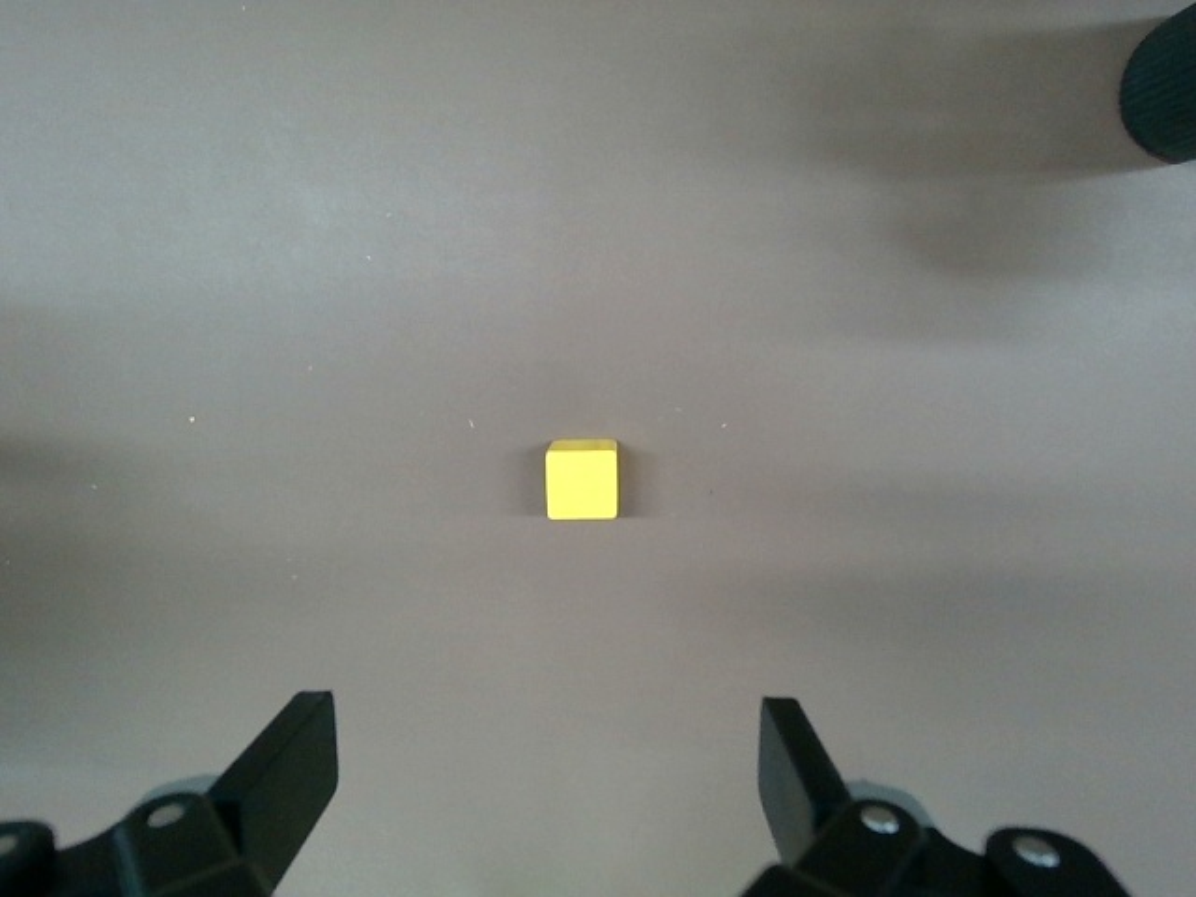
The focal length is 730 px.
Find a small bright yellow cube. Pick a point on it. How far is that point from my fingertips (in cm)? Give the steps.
Where the fingertips would meet: at (554, 714), depth ~ 16.4 cm
Small bright yellow cube: at (580, 466), depth ~ 50.9 cm
Ahead = object depth - fingertip depth = 50.9 - 16.4 = 34.5 cm
Right of the fingertips ~ -0.5 cm
Down from the fingertips ~ -4.9 cm
Straight-line distance = sqrt(ahead**2 + right**2 + down**2) = sqrt(34.5**2 + (-0.5)**2 + (-4.9)**2) = 34.8 cm
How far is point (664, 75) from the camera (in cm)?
50.2
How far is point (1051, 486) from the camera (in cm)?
54.6
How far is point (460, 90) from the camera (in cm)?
51.0
